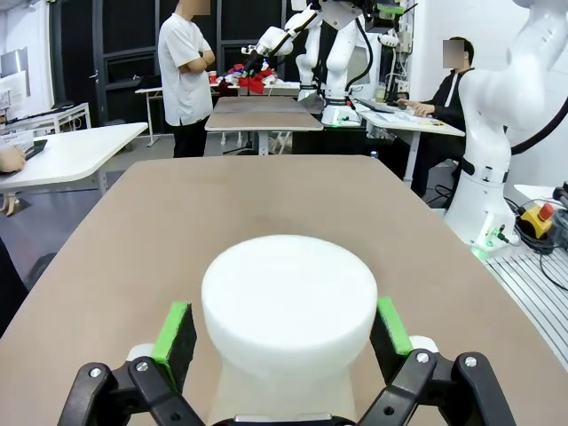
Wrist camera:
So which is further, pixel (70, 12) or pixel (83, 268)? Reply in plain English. Pixel (70, 12), by depth.
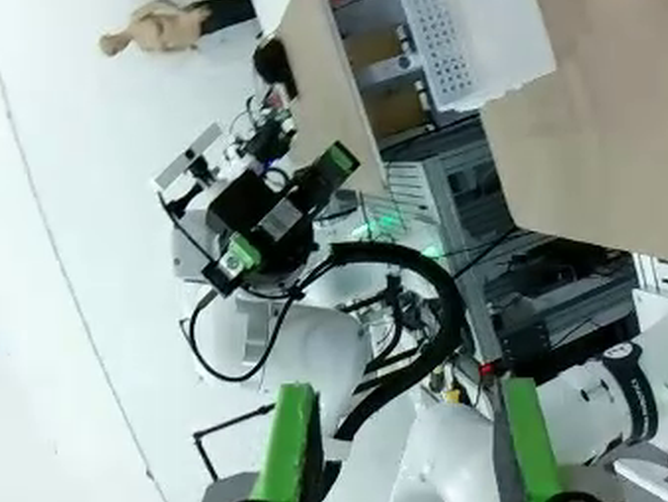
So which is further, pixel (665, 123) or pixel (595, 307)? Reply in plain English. Pixel (595, 307), by depth.
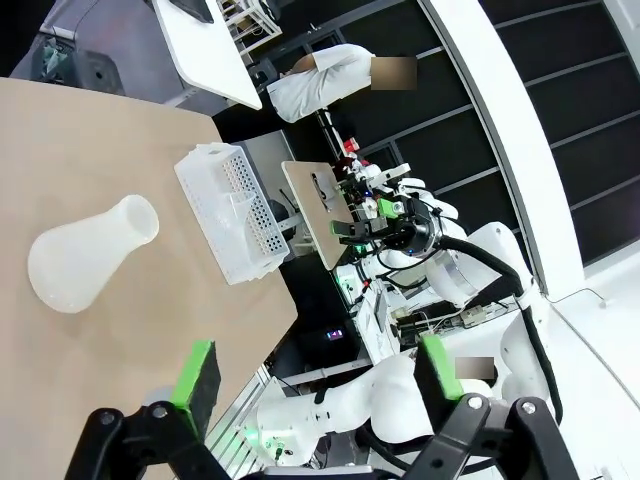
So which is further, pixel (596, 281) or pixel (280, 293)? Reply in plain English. Pixel (596, 281), by depth.
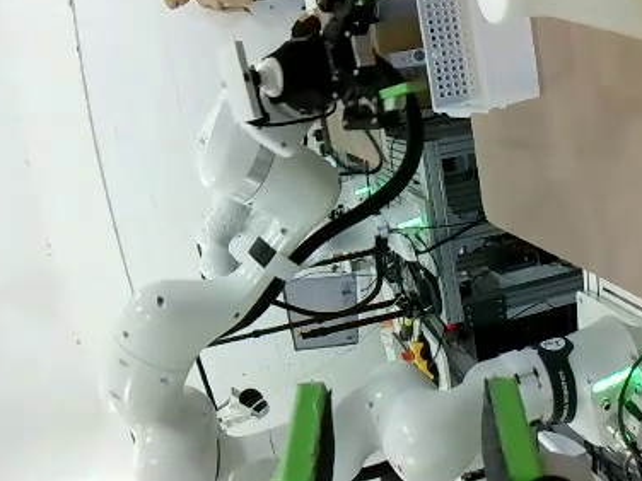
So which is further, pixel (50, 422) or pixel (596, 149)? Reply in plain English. Pixel (50, 422), by depth.
